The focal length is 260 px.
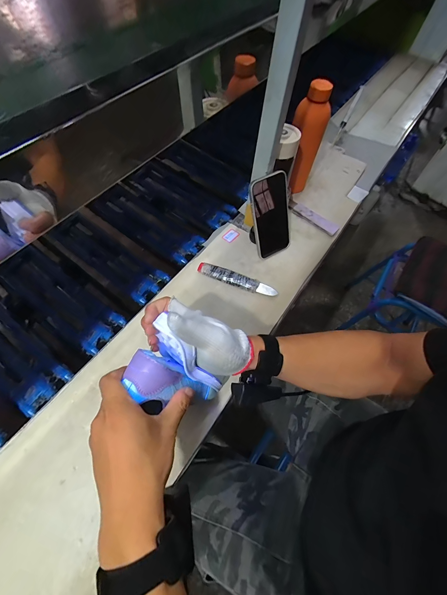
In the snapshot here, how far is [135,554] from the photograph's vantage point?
0.207 m

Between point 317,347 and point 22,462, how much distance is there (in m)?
0.451

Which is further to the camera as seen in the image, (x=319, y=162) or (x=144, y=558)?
(x=319, y=162)

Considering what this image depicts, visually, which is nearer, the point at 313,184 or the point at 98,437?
the point at 98,437

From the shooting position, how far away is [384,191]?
1767 mm

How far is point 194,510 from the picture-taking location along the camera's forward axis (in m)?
0.492

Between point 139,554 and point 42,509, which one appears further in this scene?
point 42,509

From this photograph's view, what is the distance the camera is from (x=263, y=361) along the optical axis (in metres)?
0.353

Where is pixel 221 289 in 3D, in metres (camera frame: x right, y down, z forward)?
(-0.004, -0.016, 0.525)

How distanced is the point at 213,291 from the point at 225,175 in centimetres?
41.1

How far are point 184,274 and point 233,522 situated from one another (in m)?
0.466

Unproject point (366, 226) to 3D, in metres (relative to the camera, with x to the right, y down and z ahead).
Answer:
(0.837, -0.414, 1.524)

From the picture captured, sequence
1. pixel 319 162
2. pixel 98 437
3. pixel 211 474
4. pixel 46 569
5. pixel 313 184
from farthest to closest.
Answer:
pixel 319 162 → pixel 313 184 → pixel 211 474 → pixel 46 569 → pixel 98 437

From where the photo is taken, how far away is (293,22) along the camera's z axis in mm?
299

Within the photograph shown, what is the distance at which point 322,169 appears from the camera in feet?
2.282

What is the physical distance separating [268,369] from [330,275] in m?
1.337

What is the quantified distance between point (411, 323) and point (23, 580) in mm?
1509

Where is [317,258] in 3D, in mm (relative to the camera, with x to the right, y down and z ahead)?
(207, -85, 572)

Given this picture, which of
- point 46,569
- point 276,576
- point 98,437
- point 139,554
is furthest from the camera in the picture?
point 276,576

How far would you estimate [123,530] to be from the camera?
0.709 feet

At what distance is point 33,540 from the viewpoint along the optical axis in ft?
1.112

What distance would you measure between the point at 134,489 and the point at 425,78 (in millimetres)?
1504

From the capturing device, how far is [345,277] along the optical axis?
1.545 m
